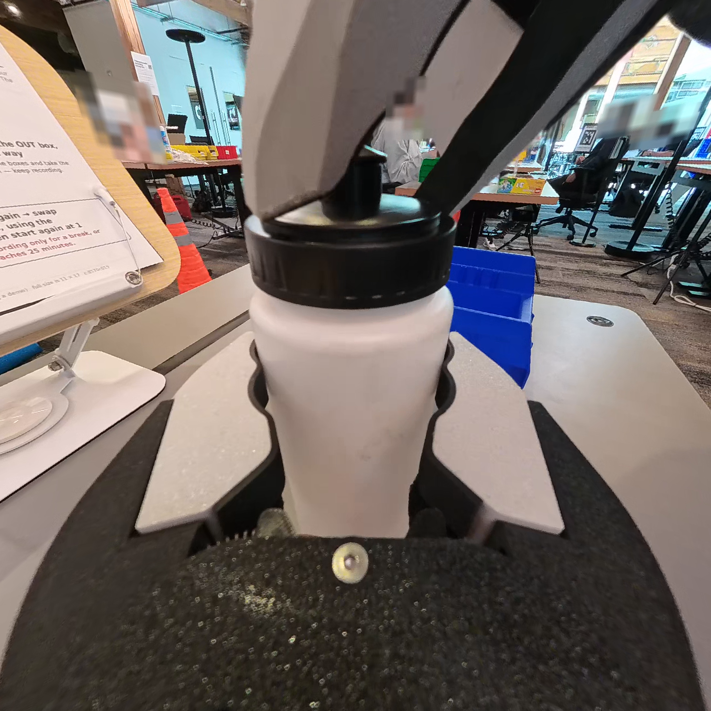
### Given 80 cm, is the spot at pixel <610, 364> nearer the camera than that? Yes or no?
Yes

### Need depth of the spot at pixel <512, 204> from the camera.
145.1 cm

### Find the distance between the spot at pixel <426, 454> and the camera.
7.2 cm

### Find which of the spot at pixel <381, 403> and the spot at pixel <610, 330> lies farther from the camera.
The spot at pixel <610, 330>

### Give me the range from the camera to the spot at pixel <70, 343>.
31.3 cm

### depth of the spot at pixel <668, 504>
23.0 cm

### Please give distance of the spot at pixel <668, 504> from the spot at pixel <70, 343>.
56.2 cm

